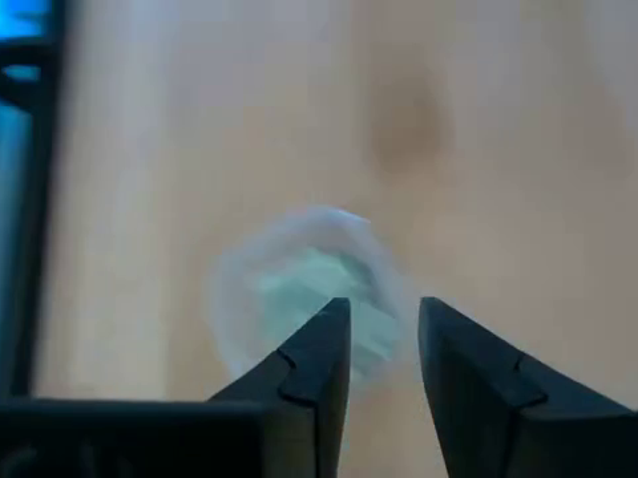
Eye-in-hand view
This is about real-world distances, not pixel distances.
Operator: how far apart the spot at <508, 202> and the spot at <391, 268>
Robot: Roughly 8 centimetres
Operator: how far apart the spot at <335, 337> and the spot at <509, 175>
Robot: Roughly 20 centimetres
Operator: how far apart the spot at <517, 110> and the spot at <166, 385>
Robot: Roughly 26 centimetres
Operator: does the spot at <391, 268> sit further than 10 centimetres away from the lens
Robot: Yes
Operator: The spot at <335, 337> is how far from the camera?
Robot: Roughly 8 centimetres
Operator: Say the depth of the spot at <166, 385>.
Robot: Roughly 25 centimetres
